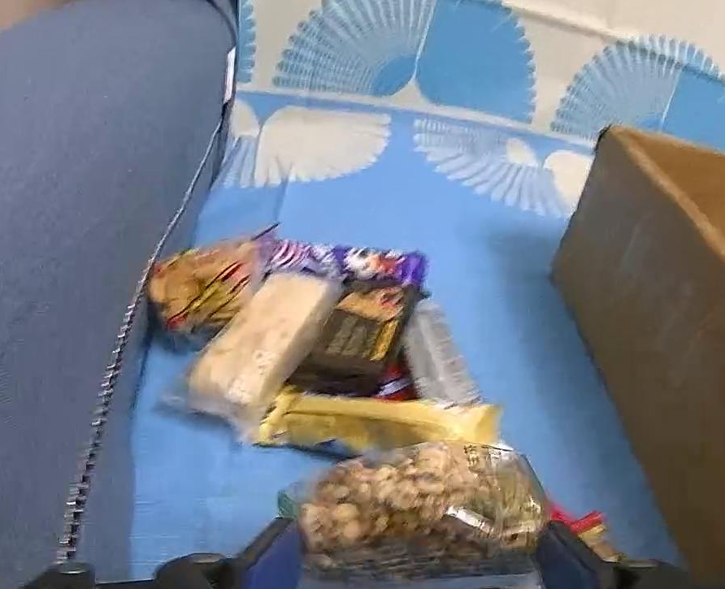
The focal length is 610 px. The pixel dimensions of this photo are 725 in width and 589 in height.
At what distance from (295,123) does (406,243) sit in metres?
0.232

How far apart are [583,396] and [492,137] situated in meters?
0.376

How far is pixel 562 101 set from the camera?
2.100 ft

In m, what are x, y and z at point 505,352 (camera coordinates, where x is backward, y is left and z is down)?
(-0.383, -0.092, 0.037)

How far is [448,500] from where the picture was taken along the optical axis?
13.1 centimetres

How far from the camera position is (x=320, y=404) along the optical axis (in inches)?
11.16

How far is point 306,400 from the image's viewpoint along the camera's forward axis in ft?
0.955

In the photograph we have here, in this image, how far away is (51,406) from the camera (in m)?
0.214

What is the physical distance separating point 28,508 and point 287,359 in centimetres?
16.5

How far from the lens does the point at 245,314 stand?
339mm

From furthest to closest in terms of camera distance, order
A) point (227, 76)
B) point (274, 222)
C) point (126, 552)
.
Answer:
point (227, 76), point (274, 222), point (126, 552)

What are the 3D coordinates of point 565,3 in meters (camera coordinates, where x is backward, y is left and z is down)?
(-0.595, -0.214, -0.335)

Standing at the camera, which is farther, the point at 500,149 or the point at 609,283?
the point at 500,149

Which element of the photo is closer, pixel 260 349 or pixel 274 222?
pixel 260 349

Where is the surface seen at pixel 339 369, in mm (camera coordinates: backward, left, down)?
(-315, 12, 39)

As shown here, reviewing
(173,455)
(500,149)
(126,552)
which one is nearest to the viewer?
(126,552)

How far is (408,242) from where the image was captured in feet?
1.588

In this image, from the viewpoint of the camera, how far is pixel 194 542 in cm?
24.6

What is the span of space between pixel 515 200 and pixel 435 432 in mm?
377

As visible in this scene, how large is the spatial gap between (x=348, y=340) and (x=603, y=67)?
1.637ft

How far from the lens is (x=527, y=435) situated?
1.067ft

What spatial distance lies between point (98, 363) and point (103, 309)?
1.07 inches

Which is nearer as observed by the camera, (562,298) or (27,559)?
(27,559)
